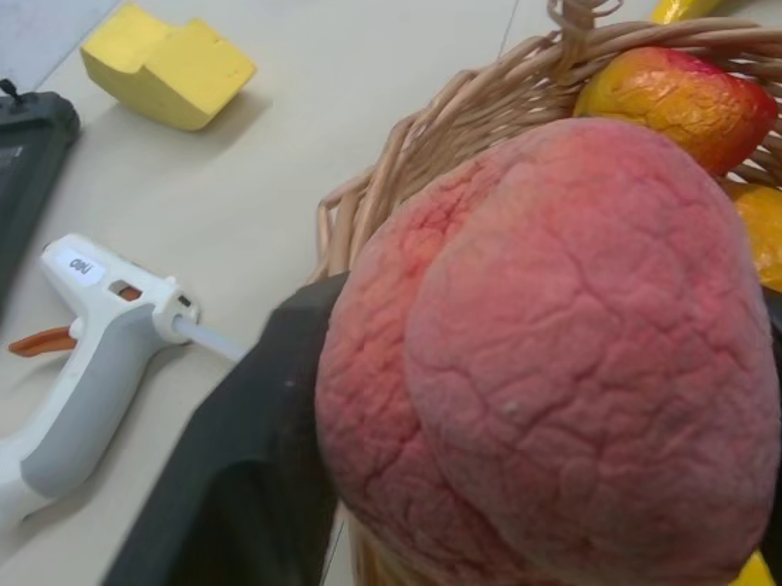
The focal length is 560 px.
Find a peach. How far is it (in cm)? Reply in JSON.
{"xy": [553, 357], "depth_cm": 5.4}
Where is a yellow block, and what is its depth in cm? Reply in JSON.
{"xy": [167, 67], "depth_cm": 31.7}
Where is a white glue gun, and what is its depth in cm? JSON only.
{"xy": [86, 357], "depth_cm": 22.9}
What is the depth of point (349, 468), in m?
0.063
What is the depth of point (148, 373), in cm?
26.0
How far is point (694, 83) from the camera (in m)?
0.174
